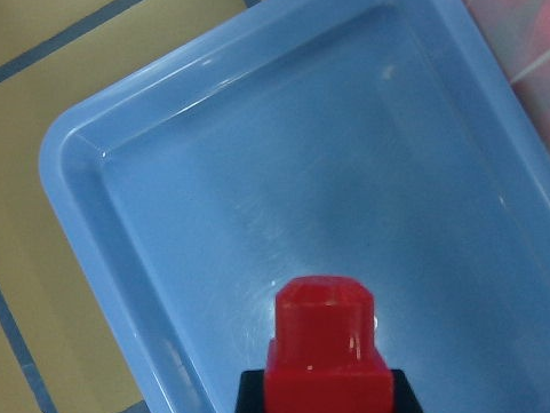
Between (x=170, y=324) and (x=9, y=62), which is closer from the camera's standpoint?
(x=170, y=324)

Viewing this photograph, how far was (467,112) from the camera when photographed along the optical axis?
1.024 feet

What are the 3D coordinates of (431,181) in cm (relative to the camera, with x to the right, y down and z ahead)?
(9.5, -1.5, 32.0)

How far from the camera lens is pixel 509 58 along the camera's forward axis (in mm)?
278

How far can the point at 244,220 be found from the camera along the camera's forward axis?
1.087 feet

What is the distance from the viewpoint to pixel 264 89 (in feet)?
1.094

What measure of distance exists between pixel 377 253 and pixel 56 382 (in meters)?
0.220

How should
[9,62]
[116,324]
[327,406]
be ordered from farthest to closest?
[9,62], [116,324], [327,406]

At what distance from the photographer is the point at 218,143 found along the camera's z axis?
1.098ft

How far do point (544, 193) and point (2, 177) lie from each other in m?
0.330

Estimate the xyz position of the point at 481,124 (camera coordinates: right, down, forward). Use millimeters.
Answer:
(118, -47, 302)

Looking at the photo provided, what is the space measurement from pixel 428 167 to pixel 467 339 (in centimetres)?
10.5

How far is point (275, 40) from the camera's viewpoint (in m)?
0.319

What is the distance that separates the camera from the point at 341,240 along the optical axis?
1.065ft

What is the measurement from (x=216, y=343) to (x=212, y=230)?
70 millimetres

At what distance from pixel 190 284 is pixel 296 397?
0.709ft

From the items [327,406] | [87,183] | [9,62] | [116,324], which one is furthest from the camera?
[9,62]

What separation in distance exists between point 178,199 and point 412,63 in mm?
167

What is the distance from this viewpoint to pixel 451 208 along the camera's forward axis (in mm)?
318

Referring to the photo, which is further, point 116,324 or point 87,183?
point 87,183

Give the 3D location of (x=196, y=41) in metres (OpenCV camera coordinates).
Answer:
(-0.046, -0.096, 0.312)

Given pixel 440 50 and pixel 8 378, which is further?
pixel 8 378

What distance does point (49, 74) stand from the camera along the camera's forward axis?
34.9 cm
